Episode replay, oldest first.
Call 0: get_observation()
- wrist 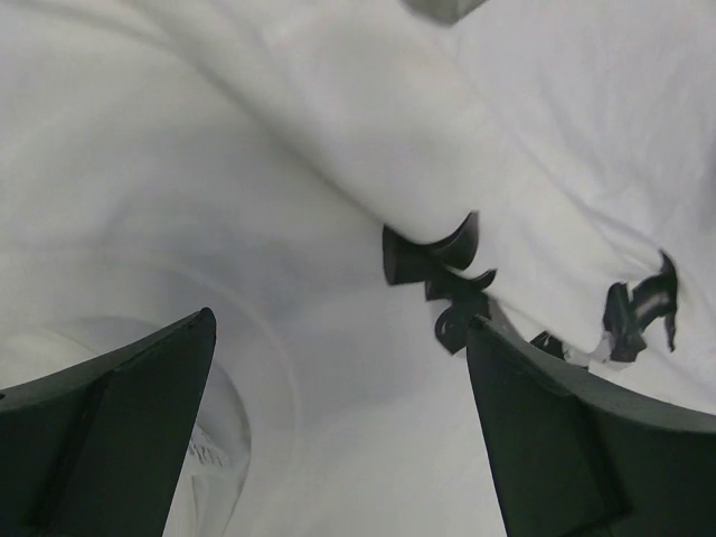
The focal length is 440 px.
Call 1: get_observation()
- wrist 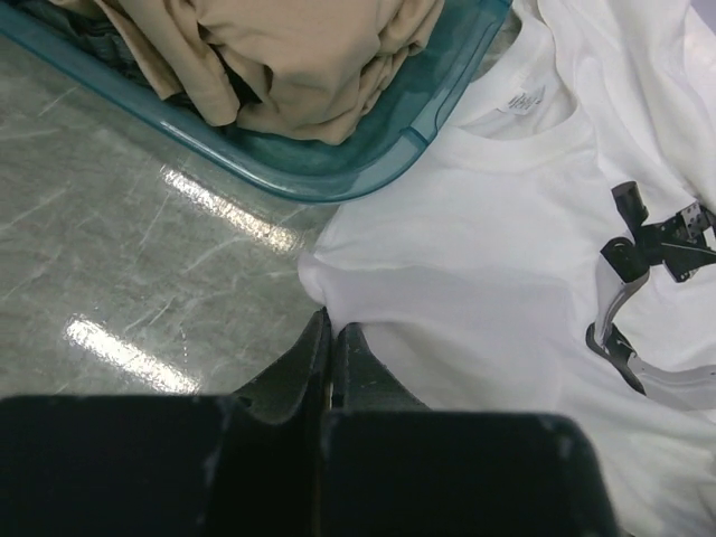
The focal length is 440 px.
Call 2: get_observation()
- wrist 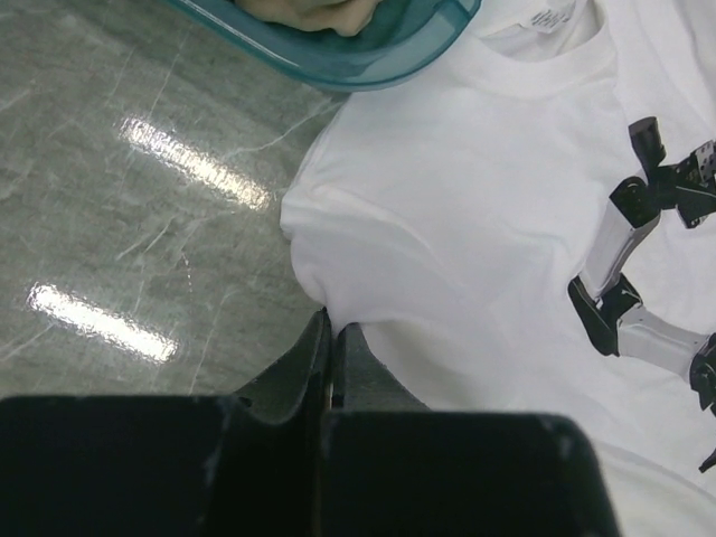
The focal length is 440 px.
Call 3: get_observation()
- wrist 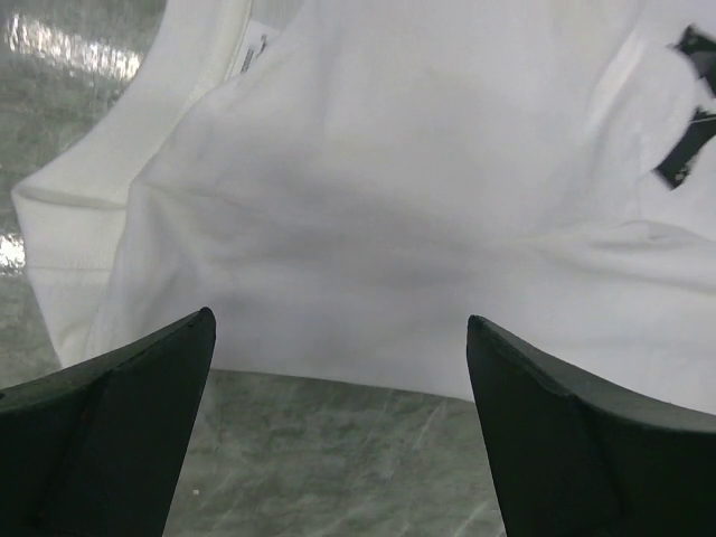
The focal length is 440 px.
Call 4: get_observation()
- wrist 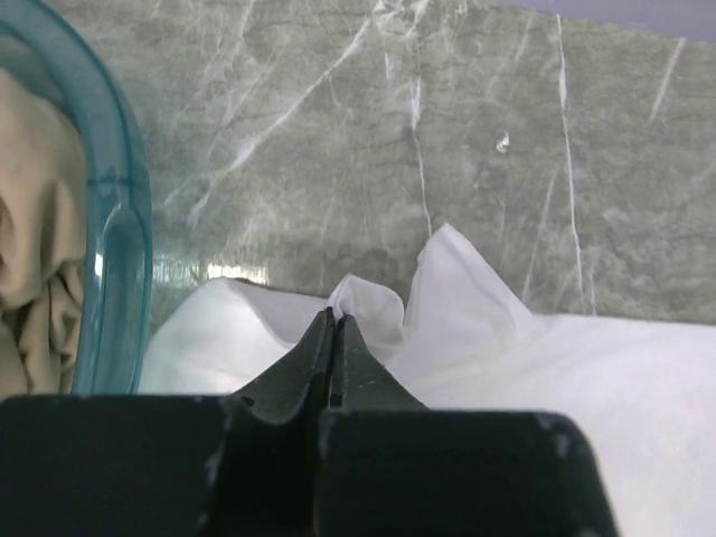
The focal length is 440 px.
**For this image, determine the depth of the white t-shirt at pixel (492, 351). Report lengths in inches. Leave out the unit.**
10.4

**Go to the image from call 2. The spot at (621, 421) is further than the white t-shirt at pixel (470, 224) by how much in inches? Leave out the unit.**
2.3

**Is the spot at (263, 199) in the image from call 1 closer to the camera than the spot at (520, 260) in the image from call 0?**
no

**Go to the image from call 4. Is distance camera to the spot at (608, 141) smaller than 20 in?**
yes

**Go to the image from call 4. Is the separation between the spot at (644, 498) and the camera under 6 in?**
no

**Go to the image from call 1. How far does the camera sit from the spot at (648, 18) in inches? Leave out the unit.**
14.2

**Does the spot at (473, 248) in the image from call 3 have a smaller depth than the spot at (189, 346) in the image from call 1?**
yes

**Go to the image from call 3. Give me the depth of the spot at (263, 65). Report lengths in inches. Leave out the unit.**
6.6

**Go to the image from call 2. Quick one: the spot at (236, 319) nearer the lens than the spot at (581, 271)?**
yes

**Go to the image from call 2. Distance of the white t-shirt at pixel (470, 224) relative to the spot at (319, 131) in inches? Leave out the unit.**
4.8

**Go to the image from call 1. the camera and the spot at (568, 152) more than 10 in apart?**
yes

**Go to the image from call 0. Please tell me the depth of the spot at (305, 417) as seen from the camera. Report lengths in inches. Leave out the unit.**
8.4

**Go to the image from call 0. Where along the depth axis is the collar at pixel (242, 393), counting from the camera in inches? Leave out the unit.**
7.8

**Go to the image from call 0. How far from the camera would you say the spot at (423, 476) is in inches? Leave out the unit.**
10.1

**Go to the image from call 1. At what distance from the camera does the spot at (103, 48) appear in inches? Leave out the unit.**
9.6

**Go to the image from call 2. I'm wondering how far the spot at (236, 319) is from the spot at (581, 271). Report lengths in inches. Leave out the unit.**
10.4

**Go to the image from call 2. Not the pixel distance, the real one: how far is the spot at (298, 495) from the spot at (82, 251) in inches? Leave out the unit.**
9.7

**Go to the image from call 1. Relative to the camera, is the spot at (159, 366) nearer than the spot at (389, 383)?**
no

